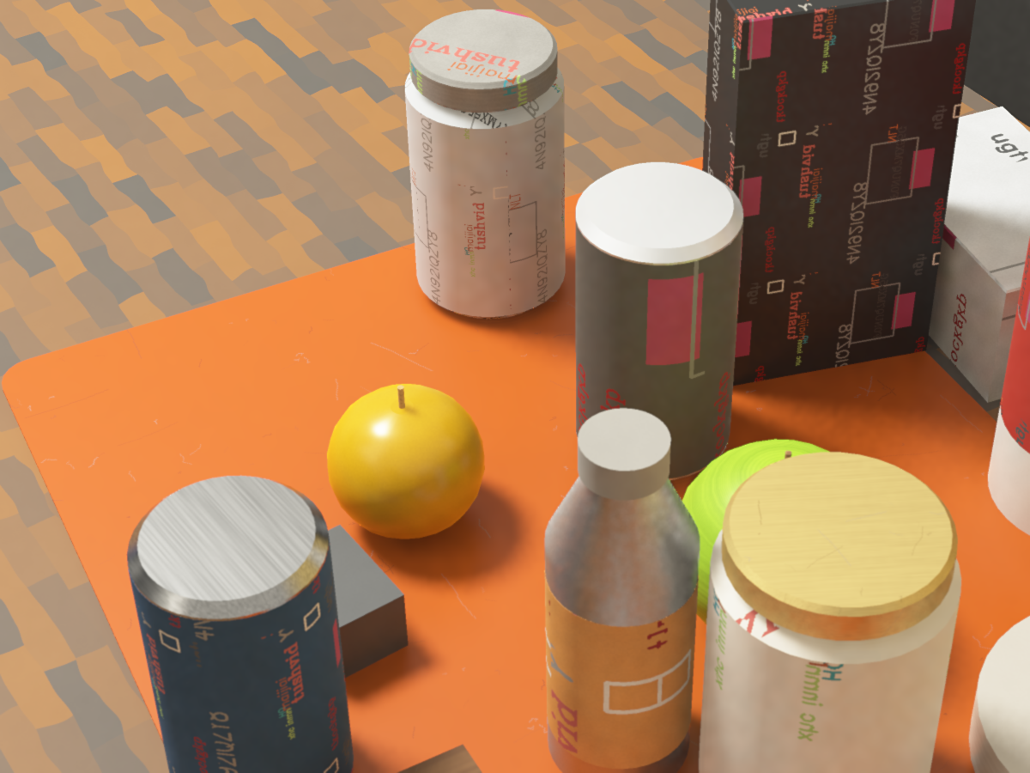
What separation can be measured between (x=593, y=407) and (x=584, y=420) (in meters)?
0.014

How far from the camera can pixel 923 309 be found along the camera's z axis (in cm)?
90.9

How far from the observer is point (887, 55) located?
2.677 ft

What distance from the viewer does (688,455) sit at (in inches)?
33.61

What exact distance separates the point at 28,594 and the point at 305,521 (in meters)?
0.199

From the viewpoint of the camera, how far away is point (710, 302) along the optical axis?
80.6cm

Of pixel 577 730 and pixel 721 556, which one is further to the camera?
pixel 577 730

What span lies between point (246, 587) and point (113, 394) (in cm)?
28.4

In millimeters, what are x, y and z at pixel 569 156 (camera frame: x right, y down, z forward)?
(28, -117, 1053)

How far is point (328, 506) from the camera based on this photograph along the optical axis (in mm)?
858

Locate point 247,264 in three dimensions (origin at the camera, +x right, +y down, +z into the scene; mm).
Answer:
(-129, -59, 990)

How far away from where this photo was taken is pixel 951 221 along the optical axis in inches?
35.42

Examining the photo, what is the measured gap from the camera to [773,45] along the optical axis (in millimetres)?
799

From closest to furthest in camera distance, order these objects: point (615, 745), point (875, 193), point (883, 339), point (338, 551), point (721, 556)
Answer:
1. point (721, 556)
2. point (615, 745)
3. point (338, 551)
4. point (875, 193)
5. point (883, 339)

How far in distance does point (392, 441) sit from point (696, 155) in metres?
0.316

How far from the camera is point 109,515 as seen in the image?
33.72 inches

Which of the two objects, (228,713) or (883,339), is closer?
(228,713)

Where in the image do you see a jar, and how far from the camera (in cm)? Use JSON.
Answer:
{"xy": [828, 620], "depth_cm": 63.5}
